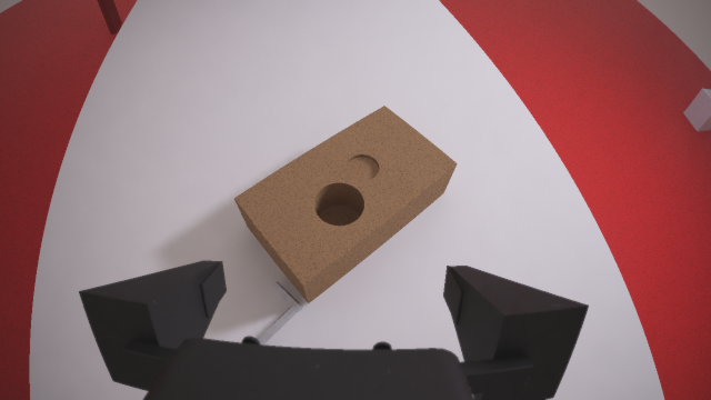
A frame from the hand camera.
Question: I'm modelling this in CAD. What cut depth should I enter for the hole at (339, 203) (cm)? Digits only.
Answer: 4

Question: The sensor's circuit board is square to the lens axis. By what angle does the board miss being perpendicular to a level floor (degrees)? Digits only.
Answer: 58

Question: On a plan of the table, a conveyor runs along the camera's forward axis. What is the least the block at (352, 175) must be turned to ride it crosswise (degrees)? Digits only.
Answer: 41

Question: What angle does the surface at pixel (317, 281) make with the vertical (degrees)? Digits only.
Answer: 1

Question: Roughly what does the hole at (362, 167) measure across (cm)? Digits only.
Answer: 3

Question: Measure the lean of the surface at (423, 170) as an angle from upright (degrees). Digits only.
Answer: 90

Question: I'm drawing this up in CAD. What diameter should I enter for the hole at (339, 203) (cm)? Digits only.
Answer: 4

